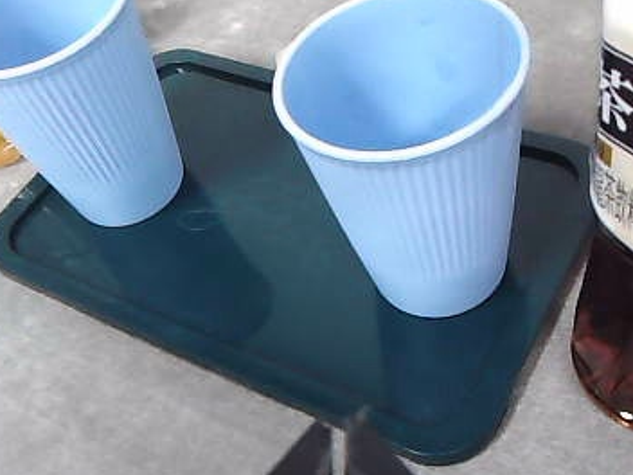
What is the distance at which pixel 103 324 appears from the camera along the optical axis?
36.7cm

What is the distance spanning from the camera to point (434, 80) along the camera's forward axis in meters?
0.303

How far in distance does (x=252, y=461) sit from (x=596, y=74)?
0.243 metres

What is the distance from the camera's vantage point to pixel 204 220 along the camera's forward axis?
386 mm

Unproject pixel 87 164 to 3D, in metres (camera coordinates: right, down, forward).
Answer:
(-0.098, -0.031, 0.351)

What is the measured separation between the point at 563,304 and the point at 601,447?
0.060 metres

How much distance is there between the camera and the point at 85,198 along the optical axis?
0.374 m

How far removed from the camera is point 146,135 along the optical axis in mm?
360

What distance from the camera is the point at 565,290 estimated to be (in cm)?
32.4

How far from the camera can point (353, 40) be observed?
0.956 feet

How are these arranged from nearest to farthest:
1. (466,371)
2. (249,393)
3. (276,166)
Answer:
(466,371), (249,393), (276,166)

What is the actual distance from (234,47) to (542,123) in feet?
0.605

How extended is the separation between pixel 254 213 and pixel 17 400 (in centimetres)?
13.2

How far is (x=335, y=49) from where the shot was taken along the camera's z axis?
289 millimetres

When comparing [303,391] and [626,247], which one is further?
[303,391]

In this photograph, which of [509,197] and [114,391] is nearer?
[509,197]

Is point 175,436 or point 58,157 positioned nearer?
point 175,436

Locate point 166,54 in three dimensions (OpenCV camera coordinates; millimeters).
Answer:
(-86, -104, 468)

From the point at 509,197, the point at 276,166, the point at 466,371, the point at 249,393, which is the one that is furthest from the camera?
the point at 276,166

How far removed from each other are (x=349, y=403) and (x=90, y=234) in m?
0.163

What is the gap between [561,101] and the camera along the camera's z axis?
0.385 m

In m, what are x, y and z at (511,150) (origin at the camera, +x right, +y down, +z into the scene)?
(0.063, -0.028, 0.262)

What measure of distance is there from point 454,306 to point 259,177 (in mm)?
126
